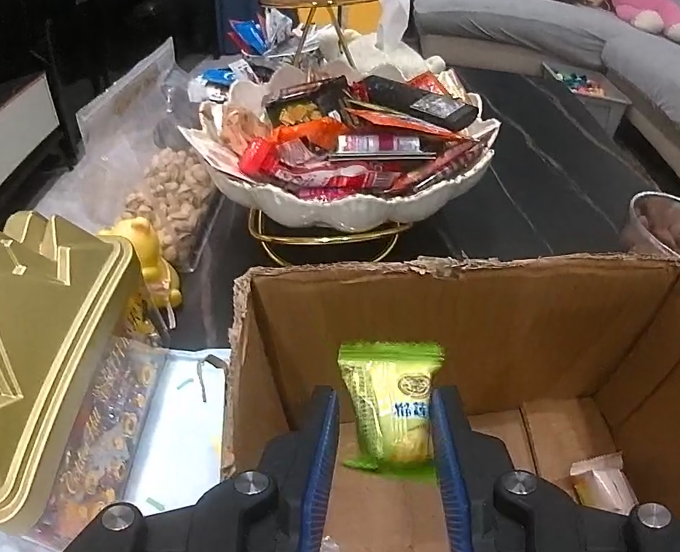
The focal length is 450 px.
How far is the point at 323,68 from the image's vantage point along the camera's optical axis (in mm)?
481

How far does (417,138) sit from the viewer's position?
34.1 centimetres

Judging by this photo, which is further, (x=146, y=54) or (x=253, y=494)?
(x=146, y=54)

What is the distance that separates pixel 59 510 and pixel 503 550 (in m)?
0.249

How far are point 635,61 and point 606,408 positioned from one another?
1450 mm

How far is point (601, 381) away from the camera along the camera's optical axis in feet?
0.886

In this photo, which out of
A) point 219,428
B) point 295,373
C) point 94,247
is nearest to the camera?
point 295,373

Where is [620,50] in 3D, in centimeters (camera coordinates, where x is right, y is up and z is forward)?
(98.9, 83.2, 123.8)

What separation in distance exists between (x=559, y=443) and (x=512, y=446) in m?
0.034

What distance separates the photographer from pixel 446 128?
36.7 cm

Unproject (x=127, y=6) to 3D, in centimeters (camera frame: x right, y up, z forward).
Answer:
(-85.9, 104.8, 138.9)

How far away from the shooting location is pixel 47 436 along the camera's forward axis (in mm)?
186

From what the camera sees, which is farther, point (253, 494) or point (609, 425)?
point (609, 425)

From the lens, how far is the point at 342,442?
0.888ft

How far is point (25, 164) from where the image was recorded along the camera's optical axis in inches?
45.50

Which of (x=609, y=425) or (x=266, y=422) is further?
(x=609, y=425)

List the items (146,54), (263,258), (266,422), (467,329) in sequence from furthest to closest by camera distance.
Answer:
(146,54)
(263,258)
(467,329)
(266,422)

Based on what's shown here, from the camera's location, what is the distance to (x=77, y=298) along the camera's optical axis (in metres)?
0.238

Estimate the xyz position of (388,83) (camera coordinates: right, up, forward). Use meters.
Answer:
(0.048, 0.202, 0.439)

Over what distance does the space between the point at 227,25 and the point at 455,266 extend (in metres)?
2.445

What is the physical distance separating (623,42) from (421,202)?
5.132 feet

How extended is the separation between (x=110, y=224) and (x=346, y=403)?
289 millimetres

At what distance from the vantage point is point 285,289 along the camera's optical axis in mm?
191
